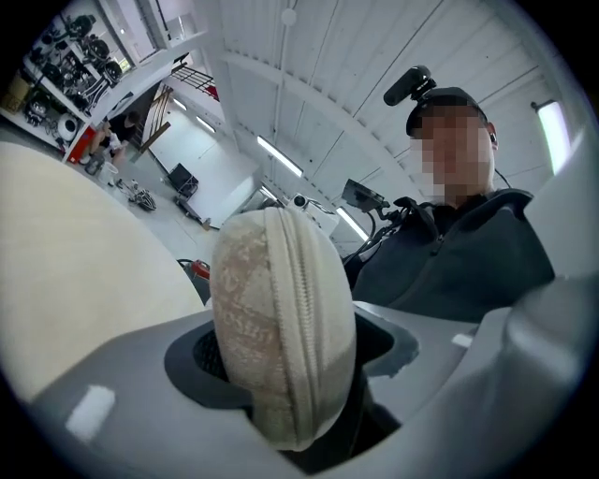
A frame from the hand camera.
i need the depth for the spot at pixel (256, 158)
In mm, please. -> About 4355 mm.
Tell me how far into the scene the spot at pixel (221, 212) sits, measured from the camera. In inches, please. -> About 185.1 in.
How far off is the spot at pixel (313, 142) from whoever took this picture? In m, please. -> About 2.267 m.
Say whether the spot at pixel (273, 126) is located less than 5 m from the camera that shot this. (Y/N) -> Y.
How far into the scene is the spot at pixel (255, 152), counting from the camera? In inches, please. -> About 157.5 in.
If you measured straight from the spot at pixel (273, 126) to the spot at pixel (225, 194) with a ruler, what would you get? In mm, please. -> About 2744 mm.
